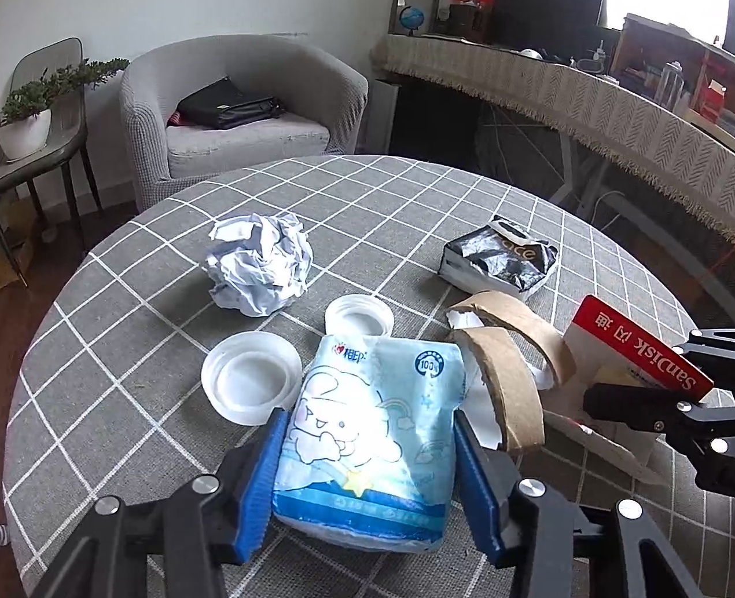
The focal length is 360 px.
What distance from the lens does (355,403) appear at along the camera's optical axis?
4.55 inches

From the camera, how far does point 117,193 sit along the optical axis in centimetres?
123.0

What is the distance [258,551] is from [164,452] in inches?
2.02

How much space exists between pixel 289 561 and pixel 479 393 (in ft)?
0.296

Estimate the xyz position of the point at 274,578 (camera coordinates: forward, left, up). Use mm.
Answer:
(83, 29, -86)

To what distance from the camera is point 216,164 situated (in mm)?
839

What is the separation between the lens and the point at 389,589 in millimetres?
84

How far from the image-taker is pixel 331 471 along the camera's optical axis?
0.094 m

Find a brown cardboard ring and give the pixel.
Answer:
[509,383]

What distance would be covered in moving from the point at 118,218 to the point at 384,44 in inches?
53.83

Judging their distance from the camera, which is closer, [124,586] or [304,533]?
[124,586]

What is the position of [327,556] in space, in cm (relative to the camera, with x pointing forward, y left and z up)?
(9.1, 1.3, -8.1)

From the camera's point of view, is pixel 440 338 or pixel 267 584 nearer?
pixel 267 584

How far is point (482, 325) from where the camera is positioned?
0.152 meters

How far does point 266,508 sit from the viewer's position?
8.0 cm

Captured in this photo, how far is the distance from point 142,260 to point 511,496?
218 millimetres

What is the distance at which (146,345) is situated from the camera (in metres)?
0.143

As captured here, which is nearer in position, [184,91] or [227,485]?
[227,485]

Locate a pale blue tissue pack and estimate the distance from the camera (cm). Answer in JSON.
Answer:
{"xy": [370, 436], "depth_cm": 10.6}

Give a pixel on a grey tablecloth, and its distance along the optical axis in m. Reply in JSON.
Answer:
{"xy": [150, 406], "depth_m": 0.121}
